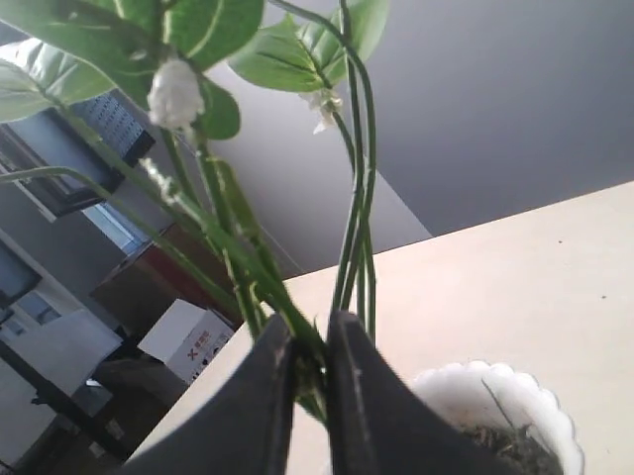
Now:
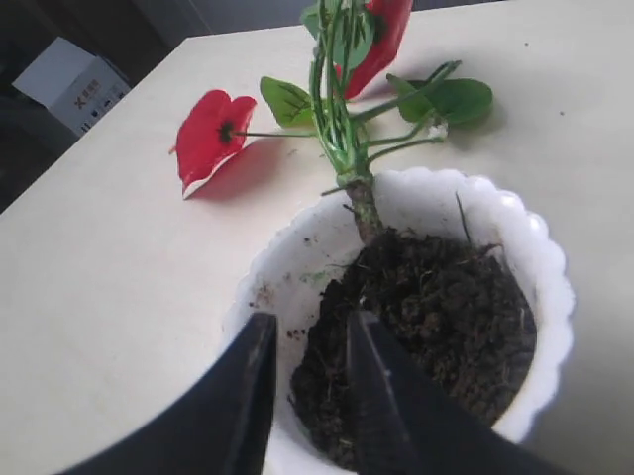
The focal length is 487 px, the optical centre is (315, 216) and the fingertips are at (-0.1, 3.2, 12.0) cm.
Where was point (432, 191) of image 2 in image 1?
[467, 383]
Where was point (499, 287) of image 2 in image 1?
[542, 467]
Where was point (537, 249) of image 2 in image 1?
[552, 421]
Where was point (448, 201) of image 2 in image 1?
[481, 390]
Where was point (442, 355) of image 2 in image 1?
out of view
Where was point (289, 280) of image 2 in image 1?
out of view
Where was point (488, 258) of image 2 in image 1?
[529, 439]
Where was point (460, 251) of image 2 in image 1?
[505, 438]
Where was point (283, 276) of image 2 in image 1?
out of view
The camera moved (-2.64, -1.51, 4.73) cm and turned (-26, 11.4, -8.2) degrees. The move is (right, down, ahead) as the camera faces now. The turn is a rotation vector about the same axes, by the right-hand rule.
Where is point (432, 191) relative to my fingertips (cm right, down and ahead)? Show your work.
Same point in image 1: (467, 383)
Lens distortion: small
Without the rotation = (467, 383) rotated by (26, -11.4, 8.2) degrees = (352, 165)
Disparity in x = 352 − 432 = -80 px
Pixels from centre = 352 − 315 = 37 px
Depth = (focal length × move right − pixels from centre × move ahead) / disparity = (487 × (-2.64) − 37 × 4.73) / (-80) = (-1285.68 − 175.01) / (-80) = -1460.69 / (-80) = 18.3 cm
Right of the camera = (x − centre x) × depth / focal length = (432 − 315) × 18.3 / 487 = 4.4 cm
Down from the camera = (y − centre y) × depth / focal length = (191 − 216) × 18.3 / 487 = -0.9 cm
From the fingertips = (right, down, depth) − fingertips = (4.4, -0.9, 18.3) − (-0.1, 3.2, 12.0) = (4.5, -4.1, 6.3) cm
Would closing now pinch that exact spot? no
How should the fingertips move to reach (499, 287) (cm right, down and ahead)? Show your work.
Same point in image 1: (542, 467)
Lens distortion: small
Without the rotation = (542, 467) rotated by (26, -11.4, 8.2) degrees = (396, 238)
Disparity in x = 396 − 499 = -103 px
Pixels from centre = 396 − 315 = 81 px
Depth = (focal length × move right − pixels from centre × move ahead) / disparity = (487 × (-2.64) − 81 × 4.73) / (-103) = (-1285.68 − 383.13) / (-103) = -1668.81 / (-103) = 16.2 cm
Right of the camera = (x − centre x) × depth / focal length = (499 − 315) × 16.2 / 487 = 6.1 cm
Down from the camera = (y − centre y) × depth / focal length = (287 − 216) × 16.2 / 487 = 2.4 cm
From the fingertips = (right, down, depth) − fingertips = (6.1, 2.4, 16.2) − (-0.1, 3.2, 12.0) = (6.2, -0.8, 4.2) cm
Would closing now pinch that exact spot? no
